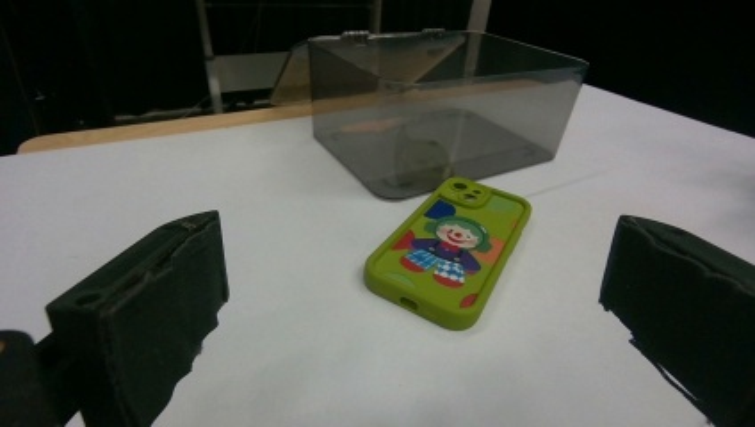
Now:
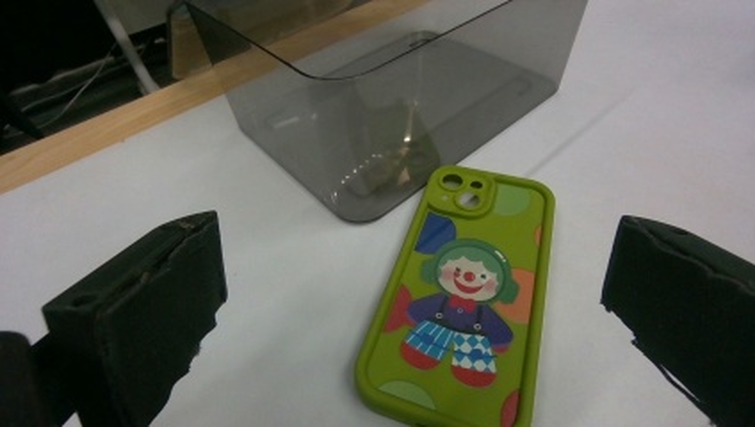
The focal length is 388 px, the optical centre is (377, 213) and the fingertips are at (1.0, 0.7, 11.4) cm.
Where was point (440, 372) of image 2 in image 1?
[425, 275]
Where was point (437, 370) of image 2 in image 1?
[422, 274]
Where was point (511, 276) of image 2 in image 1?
[488, 240]
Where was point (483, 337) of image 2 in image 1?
[459, 264]
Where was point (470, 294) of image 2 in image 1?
[457, 243]
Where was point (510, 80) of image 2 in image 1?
[519, 147]
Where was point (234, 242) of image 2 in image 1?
[291, 196]
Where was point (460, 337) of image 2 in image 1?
[443, 261]
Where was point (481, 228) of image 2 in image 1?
[474, 214]
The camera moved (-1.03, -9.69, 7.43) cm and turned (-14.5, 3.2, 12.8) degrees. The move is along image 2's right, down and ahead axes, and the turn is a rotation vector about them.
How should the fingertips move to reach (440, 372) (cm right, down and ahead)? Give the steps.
Match in image 1: (425, 275)
Lens distortion: small
Without the rotation = (425, 275) rotated by (14.5, -3.2, -12.8) degrees = (404, 167)
Parallax in y = 167 - 372 = -205 px
Pixels from centre = 167 - 213 = -46 px
Depth = (focal length * move down - pixels from centre * move ahead) / parallax = (388 * (-9.69) - (-46) * 7.43) / (-205) = (-3759.72 - (-341.78)) / (-205) = -3417.94 / (-205) = 16.7 cm
Right of the camera = (x - centre x) * depth / focal length = (440 - 377) * 16.7 / 388 = 2.7 cm
Down from the camera = (y - centre y) * depth / focal length = (372 - 213) * 16.7 / 388 = 6.8 cm
From the fingertips = (right, down, depth) - fingertips = (2.7, 6.8, 16.7) - (1.0, 0.7, 11.4) = (1.7, 6.1, 5.3) cm
Between the fingers? no
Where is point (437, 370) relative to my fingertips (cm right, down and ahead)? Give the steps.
Match in image 1: (422, 274)
Lens distortion: small
Without the rotation = (422, 274) rotated by (14.5, -3.2, -12.8) degrees = (401, 167)
Parallax in y = 167 - 370 = -203 px
Pixels from centre = 167 - 213 = -46 px
Depth = (focal length * move down - pixels from centre * move ahead) / parallax = (388 * (-9.69) - (-46) * 7.43) / (-203) = (-3759.72 - (-341.78)) / (-203) = -3417.94 / (-203) = 16.8 cm
Right of the camera = (x - centre x) * depth / focal length = (437 - 377) * 16.8 / 388 = 2.6 cm
Down from the camera = (y - centre y) * depth / focal length = (370 - 213) * 16.8 / 388 = 6.8 cm
From the fingertips = (right, down, depth) - fingertips = (2.6, 6.8, 16.8) - (1.0, 0.7, 11.4) = (1.6, 6.1, 5.4) cm
Between the fingers? no
